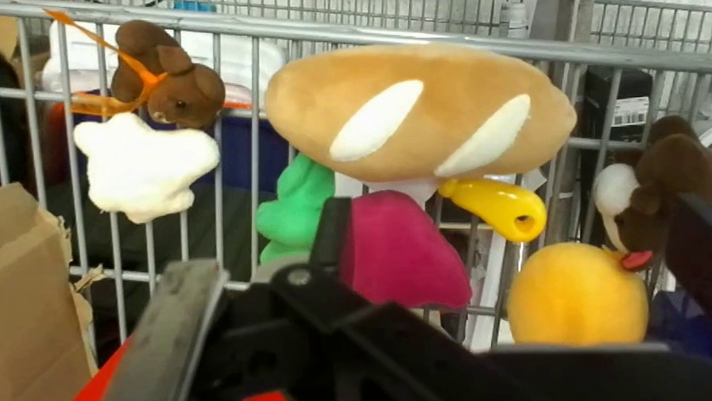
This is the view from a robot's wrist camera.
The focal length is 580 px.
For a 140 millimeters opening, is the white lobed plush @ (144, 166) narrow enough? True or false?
True.

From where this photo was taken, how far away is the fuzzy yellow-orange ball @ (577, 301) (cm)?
27.0 centimeters.

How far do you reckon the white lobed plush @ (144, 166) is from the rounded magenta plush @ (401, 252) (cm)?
13.2 centimeters.

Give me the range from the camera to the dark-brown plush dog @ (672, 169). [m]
0.258 meters.

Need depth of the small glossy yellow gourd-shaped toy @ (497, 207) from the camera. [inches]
11.5 inches.

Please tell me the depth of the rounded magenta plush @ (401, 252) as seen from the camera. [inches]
10.9 inches.

